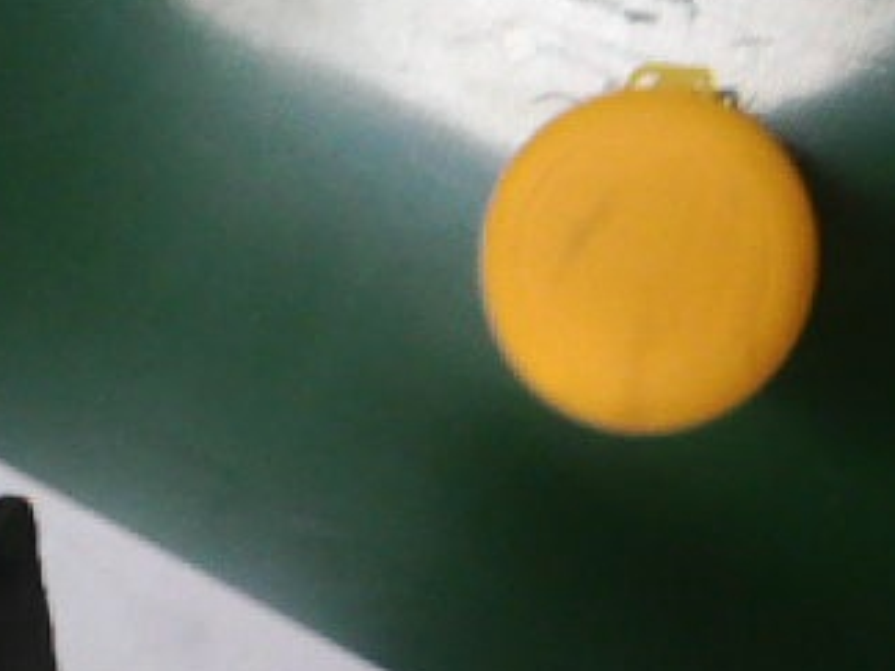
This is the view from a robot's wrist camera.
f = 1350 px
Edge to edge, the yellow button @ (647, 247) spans 4 centimetres.
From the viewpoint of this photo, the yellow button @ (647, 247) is 14 centimetres away.
